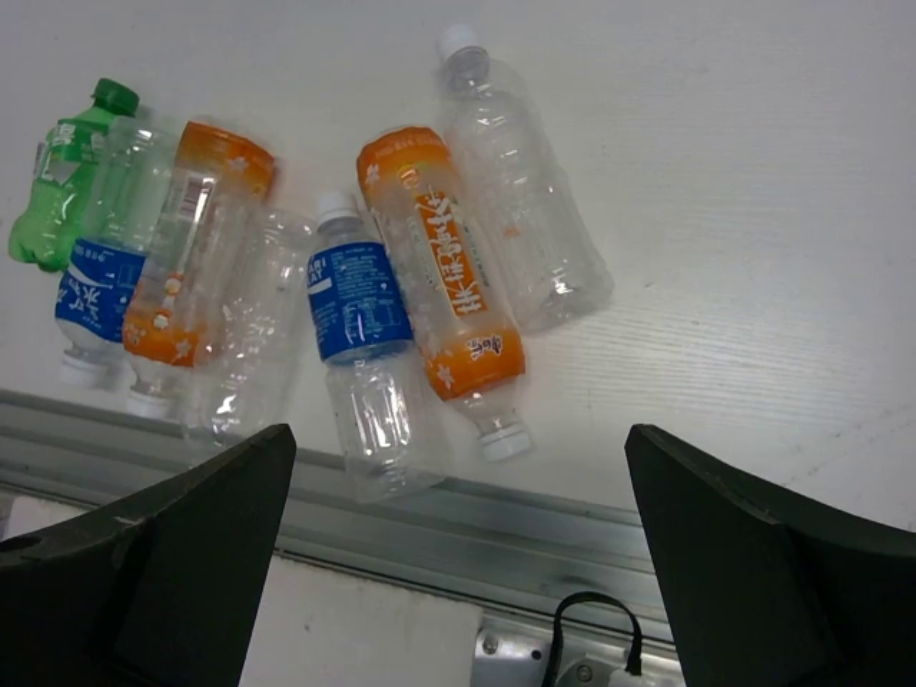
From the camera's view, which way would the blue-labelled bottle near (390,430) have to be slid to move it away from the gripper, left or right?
left

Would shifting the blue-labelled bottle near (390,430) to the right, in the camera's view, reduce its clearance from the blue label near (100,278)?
no

